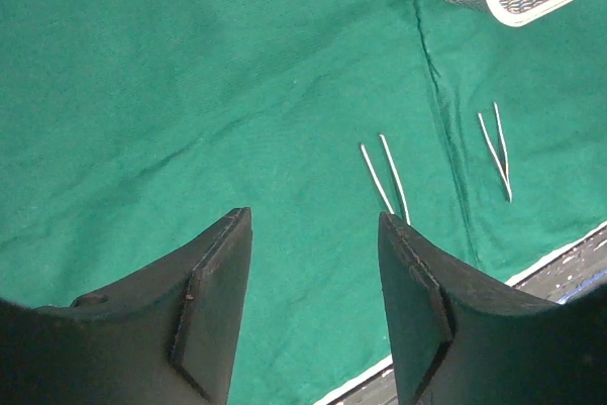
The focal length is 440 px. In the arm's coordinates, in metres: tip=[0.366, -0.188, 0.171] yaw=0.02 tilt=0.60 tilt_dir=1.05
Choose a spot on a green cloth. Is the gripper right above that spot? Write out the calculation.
Green cloth: at (152, 67)
Going straight down, the gripper lands at: (237, 115)
Offset right in the picture ≈ -0.048 m
Offset up in the picture ≈ 0.033 m
Picture right, in the arm's axes = (cos(yaw), sin(yaw)) = (cos(0.02), sin(0.02)) = (1.000, 0.020)
Picture up, in the arm's axes = (-sin(yaw), cos(yaw)) = (-0.020, 1.000)
Move = offset right × picture right + offset up × picture up = -0.048 × (1.000, 0.020) + 0.033 × (-0.020, 1.000) = (-0.049, 0.032) m
Goal = tip + move = (0.366, -0.188) + (-0.049, 0.032) = (0.317, -0.156) m
Distance to move = √((-0.049)² + 0.032²) = 0.059 m
Lined up (within 0.02 m)? 0.059 ≥ 0.02, so no
